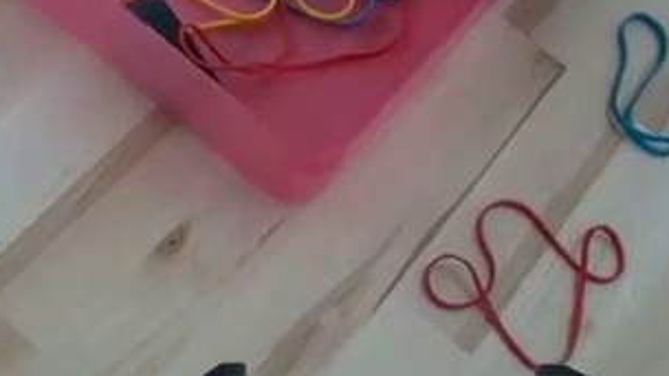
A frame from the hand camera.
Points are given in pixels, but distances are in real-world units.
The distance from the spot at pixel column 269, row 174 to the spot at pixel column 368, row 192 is 5.0 centimetres.
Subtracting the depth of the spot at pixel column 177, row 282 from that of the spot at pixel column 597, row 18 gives 9.6 centimetres.
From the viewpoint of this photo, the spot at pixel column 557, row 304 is 32.1 centimetres away.
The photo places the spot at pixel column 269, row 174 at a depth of 30.2 centimetres.
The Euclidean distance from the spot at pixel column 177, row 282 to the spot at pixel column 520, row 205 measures 16.2 centimetres.
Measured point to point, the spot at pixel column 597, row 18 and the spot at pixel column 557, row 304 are 16.3 centimetres apart.
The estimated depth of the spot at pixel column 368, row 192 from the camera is 32.7 centimetres.
